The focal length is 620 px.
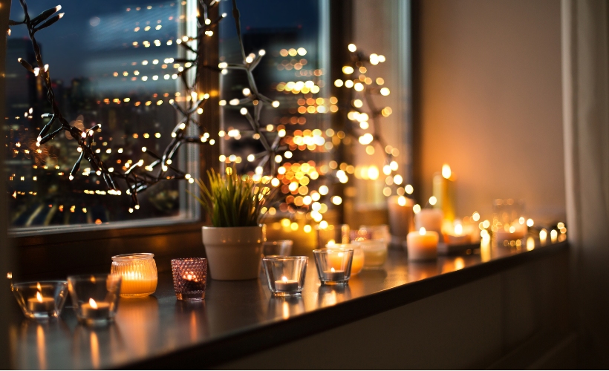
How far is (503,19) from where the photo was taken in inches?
106

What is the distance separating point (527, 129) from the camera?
2.63m

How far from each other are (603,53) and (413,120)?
0.89m

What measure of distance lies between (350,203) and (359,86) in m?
0.45

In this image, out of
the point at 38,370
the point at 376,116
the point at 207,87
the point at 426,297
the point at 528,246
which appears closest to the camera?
the point at 38,370

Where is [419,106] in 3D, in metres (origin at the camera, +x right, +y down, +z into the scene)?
(0.54, -0.37, 2.93)

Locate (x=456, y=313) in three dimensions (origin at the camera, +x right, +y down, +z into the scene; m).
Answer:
(0.40, 0.34, 1.64)

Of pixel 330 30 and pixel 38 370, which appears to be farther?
pixel 330 30

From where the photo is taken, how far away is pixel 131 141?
63.1 inches

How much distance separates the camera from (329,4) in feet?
7.77

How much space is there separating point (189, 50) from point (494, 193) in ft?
5.11

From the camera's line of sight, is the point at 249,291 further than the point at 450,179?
No

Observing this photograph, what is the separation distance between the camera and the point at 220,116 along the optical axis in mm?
1829

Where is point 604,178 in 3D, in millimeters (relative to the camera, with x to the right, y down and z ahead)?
(1068, -25, 2219)

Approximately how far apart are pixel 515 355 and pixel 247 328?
126 centimetres

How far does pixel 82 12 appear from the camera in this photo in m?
1.50

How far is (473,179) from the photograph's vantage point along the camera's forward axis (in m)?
2.77

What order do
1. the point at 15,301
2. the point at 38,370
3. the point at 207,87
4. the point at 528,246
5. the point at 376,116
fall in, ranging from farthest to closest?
1. the point at 376,116
2. the point at 528,246
3. the point at 207,87
4. the point at 15,301
5. the point at 38,370

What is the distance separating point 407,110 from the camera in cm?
290

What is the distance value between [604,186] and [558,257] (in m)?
0.36

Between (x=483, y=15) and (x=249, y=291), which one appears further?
(x=483, y=15)

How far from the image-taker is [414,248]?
185 cm

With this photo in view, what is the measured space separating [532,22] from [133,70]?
1.76 meters
